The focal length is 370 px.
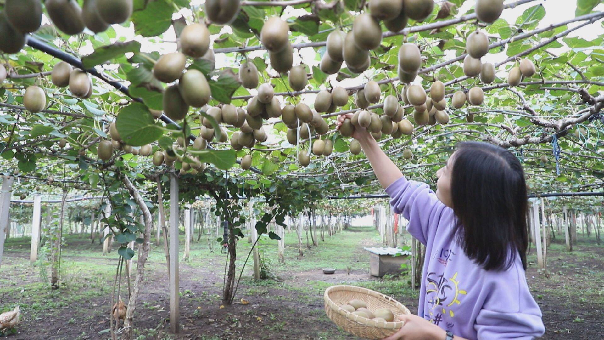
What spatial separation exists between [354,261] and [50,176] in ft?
32.3

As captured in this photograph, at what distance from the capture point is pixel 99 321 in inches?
210

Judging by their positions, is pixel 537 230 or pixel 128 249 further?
pixel 537 230

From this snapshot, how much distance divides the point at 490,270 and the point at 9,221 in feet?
91.5

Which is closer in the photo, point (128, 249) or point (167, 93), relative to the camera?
point (167, 93)

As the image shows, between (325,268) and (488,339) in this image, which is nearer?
(488,339)

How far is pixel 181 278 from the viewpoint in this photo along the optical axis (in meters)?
8.70

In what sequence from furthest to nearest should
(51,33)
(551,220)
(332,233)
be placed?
(332,233), (551,220), (51,33)

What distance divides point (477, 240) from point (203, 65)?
111cm

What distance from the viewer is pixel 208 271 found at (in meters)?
9.78

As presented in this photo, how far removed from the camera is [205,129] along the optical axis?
3.65 feet

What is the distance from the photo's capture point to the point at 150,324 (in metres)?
5.03

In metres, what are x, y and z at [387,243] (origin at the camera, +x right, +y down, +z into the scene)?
(4.12, 3.55, 17.84)

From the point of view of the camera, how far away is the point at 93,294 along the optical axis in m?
7.05

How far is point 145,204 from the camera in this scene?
3570mm

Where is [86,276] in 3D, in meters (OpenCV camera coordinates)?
(-5.20, 2.57, 8.96)

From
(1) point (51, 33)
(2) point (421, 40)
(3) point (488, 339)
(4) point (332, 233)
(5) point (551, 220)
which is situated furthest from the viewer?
(4) point (332, 233)

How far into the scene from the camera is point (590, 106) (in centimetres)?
190

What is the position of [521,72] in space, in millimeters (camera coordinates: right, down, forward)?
(745, -330, 1263)

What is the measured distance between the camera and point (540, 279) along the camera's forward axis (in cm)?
904

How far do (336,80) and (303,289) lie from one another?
7183 mm

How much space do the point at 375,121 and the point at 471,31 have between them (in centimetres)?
58

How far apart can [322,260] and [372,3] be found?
12709mm
